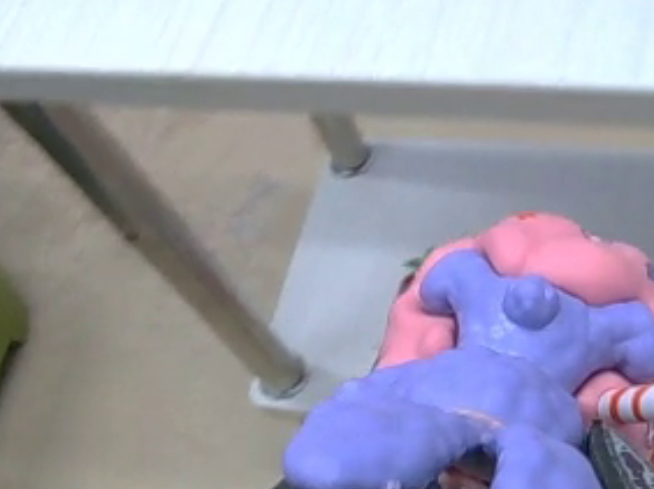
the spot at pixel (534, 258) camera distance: 164 mm
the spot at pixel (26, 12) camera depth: 320 mm
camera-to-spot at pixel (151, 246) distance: 420 mm
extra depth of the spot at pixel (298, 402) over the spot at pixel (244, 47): 258 mm
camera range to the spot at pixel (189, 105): 295 mm
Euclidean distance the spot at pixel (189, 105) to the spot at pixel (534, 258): 159 mm
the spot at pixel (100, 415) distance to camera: 657 mm
